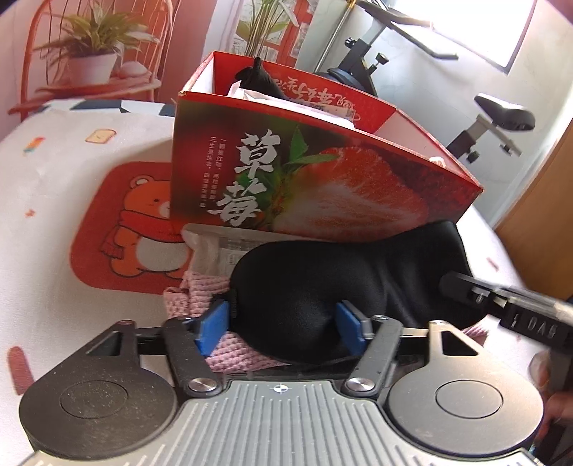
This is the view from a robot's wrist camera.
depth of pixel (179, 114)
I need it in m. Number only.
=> 0.152
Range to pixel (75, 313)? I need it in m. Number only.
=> 0.150
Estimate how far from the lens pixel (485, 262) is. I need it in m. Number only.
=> 0.394
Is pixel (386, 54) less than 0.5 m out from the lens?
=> No.
